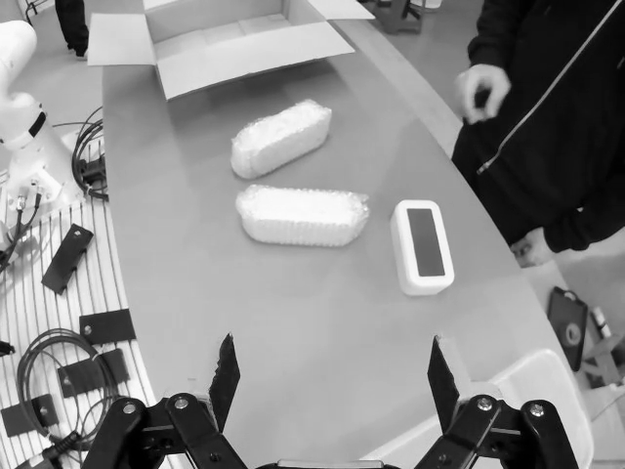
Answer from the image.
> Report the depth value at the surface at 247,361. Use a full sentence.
The surface at 247,361 appears at a camera distance of 441 mm.
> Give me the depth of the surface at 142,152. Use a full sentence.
From where the picture was taken, the surface at 142,152 is about 572 mm away.
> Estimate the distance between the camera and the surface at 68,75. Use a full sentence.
The surface at 68,75 sits 1887 mm from the camera.
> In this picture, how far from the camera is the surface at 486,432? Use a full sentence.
The photo places the surface at 486,432 at a depth of 77 mm.
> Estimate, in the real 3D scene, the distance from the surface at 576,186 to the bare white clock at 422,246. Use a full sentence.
The surface at 576,186 and the bare white clock at 422,246 sit about 338 mm from each other.
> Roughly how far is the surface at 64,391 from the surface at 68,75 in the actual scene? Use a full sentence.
The vector from the surface at 64,391 to the surface at 68,75 has a length of 2388 mm.
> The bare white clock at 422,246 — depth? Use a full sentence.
Measured from the camera, the bare white clock at 422,246 is 481 mm away.
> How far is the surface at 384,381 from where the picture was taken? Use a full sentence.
Relative to the camera, the surface at 384,381 sits at a depth of 442 mm.
